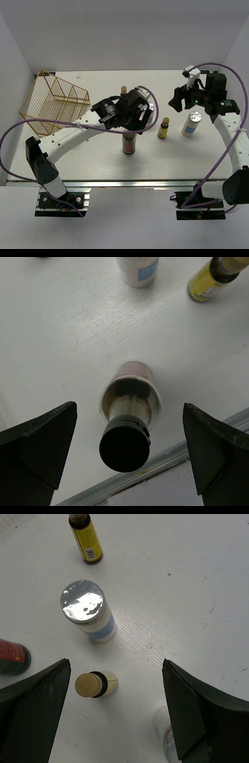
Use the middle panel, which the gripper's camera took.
The range from the camera to the cap at (124, 445) is 0.13 metres.
By my estimate, pixel (194, 431) is 0.12 metres from the camera.
The z-distance from the camera to pixel (188, 273) is 0.33 metres.
Pixel (52, 285) appears at a camera distance of 0.35 metres.
Seen from the camera, of pixel (21, 337) and pixel (154, 266) the further one is pixel (21, 337).
The segment joining pixel (188, 273) and the cap at (124, 445) has a length of 0.32 metres.
Looking through the camera, pixel (21, 365) is about 0.38 metres away.
The distance from the camera to pixel (122, 277) comes out to 0.33 metres.
